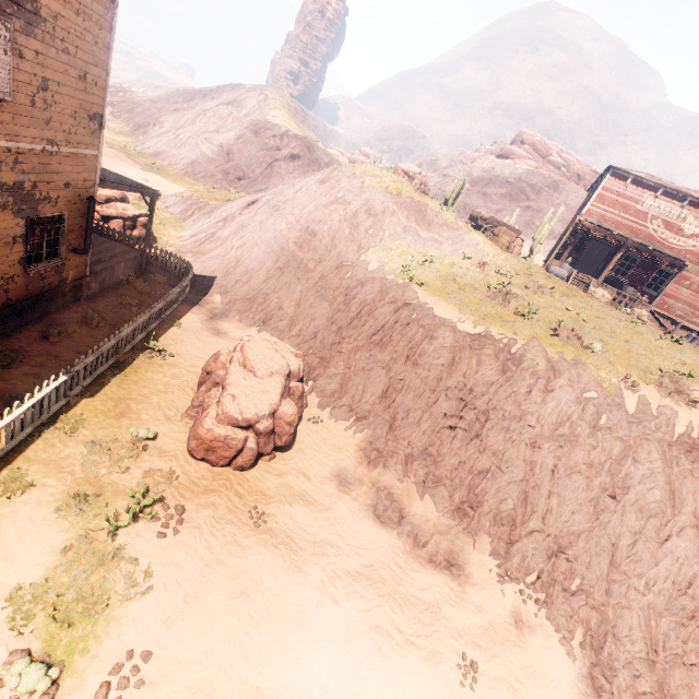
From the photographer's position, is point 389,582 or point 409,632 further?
point 389,582

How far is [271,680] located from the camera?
5.68 metres

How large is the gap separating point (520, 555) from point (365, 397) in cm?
645

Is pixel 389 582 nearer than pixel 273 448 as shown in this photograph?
Yes

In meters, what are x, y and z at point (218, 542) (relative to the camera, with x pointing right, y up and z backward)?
(-2.69, -3.98, -7.21)

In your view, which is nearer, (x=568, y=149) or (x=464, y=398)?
(x=464, y=398)

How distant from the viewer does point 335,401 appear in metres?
12.6

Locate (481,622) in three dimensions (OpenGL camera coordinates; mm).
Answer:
(3054, -6323, -8109)

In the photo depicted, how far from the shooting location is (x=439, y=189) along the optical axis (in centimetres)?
5775

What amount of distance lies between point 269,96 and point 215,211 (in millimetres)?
34781

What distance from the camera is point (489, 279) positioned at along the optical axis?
1756 cm

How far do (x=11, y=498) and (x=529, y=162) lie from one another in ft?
228

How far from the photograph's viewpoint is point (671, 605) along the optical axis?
851 centimetres

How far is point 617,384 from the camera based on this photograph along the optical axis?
11312 millimetres

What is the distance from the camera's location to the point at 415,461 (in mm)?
11336

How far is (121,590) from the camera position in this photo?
5805mm

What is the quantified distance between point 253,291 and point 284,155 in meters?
32.7

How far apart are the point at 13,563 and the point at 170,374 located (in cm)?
602

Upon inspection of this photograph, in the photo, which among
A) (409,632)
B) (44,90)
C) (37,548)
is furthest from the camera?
(44,90)

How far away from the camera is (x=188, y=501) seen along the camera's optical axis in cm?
768

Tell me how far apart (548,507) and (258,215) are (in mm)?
19666

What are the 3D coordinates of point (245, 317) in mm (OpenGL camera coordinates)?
(-4700, 1452, -15750)

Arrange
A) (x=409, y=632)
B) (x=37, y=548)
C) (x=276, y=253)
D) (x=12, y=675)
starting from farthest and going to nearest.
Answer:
(x=276, y=253) → (x=409, y=632) → (x=37, y=548) → (x=12, y=675)
